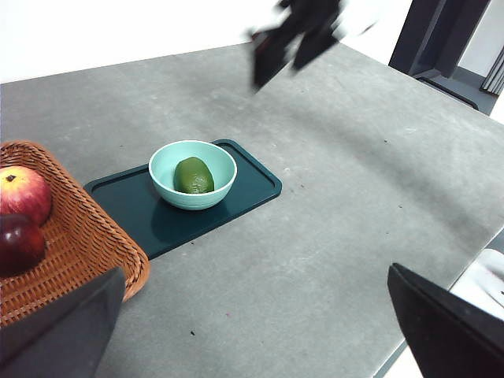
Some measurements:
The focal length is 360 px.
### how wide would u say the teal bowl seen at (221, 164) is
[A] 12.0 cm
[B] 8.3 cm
A

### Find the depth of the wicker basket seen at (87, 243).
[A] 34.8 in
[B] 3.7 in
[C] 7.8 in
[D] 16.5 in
D

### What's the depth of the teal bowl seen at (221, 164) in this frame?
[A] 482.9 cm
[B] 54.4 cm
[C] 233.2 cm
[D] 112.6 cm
B

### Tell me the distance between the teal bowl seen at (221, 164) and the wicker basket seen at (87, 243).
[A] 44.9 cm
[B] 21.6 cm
B

